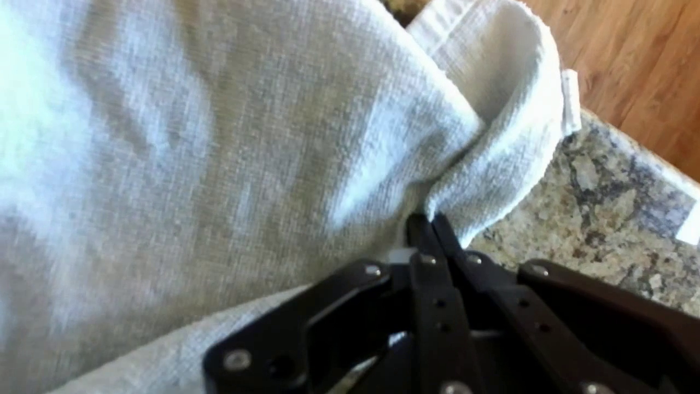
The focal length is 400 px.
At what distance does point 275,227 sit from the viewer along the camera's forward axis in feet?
0.500

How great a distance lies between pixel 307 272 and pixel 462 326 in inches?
3.15

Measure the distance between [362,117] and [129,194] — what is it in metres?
0.089

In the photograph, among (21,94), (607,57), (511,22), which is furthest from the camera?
(607,57)

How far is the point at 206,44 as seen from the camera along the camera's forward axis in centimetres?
14.2

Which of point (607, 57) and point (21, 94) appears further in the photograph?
point (607, 57)

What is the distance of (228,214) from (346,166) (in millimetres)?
48

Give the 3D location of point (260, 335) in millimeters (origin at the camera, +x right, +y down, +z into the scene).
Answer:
(-21, 32, 92)

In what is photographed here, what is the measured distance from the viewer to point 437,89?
0.477 ft

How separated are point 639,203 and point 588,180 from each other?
0.034 meters

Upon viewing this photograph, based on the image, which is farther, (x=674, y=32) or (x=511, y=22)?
(x=674, y=32)

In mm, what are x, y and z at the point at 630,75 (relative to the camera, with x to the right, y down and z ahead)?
(843, -374, 1222)

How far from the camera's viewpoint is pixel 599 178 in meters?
0.194

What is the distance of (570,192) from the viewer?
0.630 feet

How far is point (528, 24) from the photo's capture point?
15.0 centimetres

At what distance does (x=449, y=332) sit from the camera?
0.087 m

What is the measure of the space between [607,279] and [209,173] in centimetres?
20.2

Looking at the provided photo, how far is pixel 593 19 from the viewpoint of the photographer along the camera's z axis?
1.151 meters

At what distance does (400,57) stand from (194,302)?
11.7cm

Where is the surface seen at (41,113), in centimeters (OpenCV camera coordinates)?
(-10.4, -2.8, 13.4)

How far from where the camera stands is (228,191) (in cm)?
14.9

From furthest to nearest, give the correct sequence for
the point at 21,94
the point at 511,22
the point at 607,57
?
the point at 607,57
the point at 511,22
the point at 21,94
